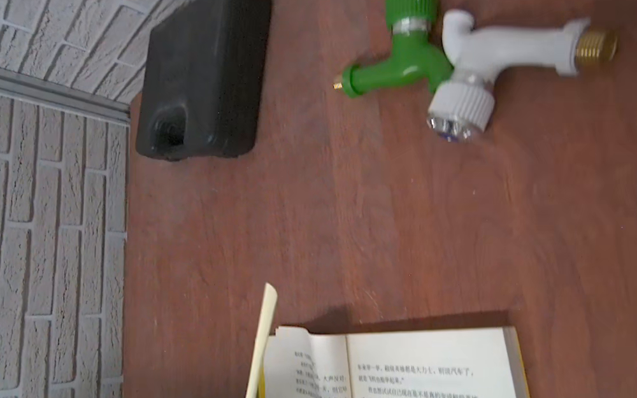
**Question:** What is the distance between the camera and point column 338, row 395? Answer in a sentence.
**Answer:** Its depth is about 37.5cm.

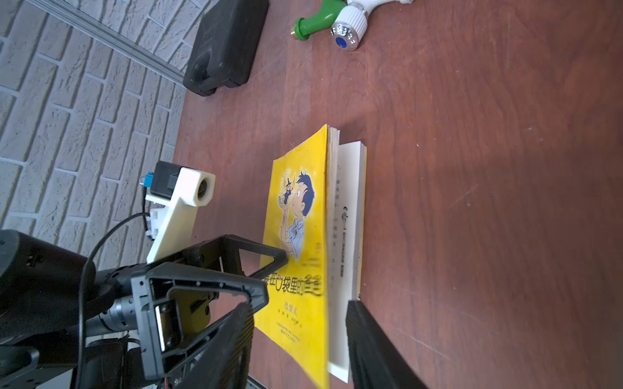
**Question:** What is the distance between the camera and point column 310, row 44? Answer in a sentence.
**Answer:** Its depth is about 34.3cm.

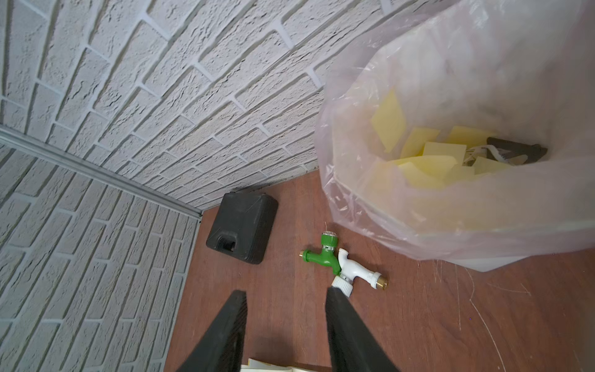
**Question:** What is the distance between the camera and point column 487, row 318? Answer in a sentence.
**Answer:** Its depth is about 30.5cm.

